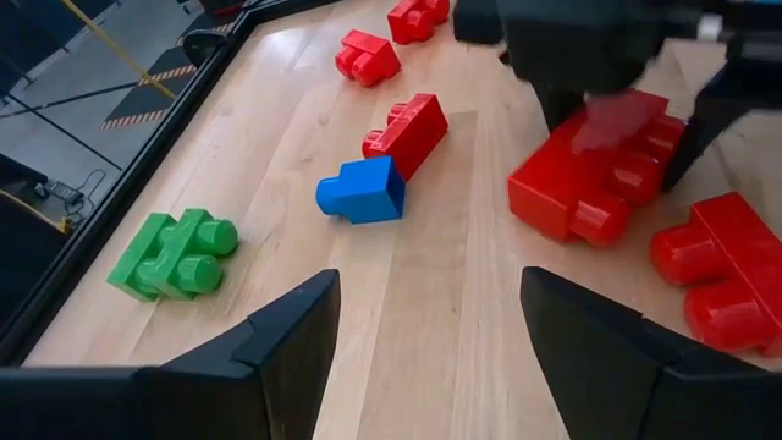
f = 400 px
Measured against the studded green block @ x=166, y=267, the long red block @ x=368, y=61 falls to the right in the image.
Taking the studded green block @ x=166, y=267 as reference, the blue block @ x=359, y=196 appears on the right side in the photo.
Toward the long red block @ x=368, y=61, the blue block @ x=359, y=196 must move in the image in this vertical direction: up.
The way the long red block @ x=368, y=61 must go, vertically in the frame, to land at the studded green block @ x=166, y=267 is down.
